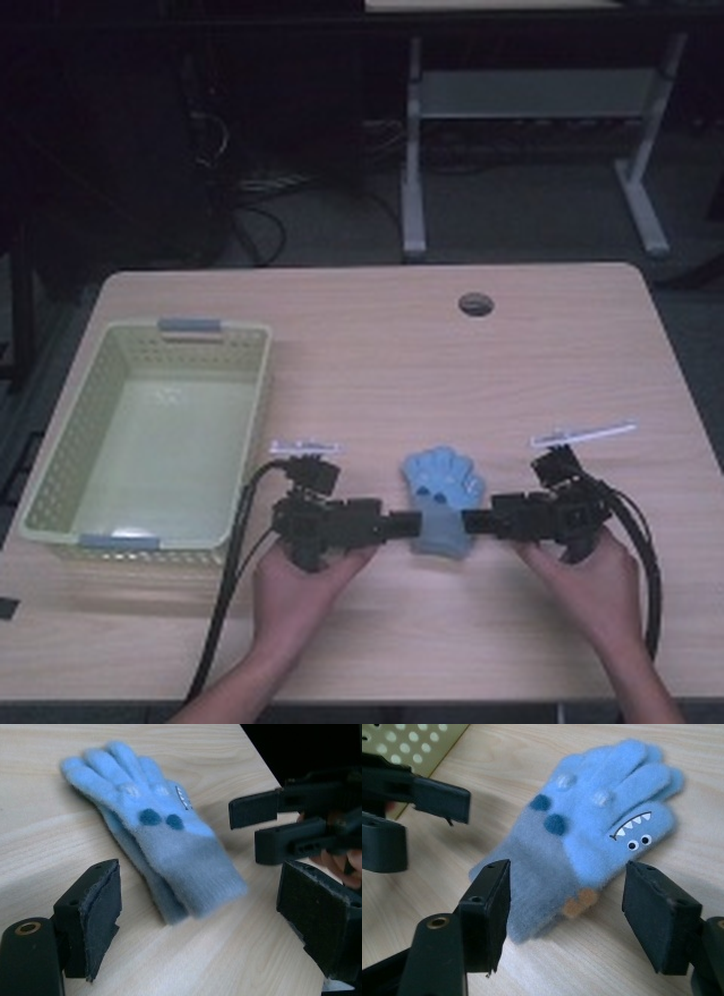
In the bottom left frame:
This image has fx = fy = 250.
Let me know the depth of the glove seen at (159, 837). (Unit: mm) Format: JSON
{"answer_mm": 142}
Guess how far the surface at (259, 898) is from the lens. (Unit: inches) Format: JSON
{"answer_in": 9.0}
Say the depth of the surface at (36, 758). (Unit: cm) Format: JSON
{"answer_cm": 13.9}
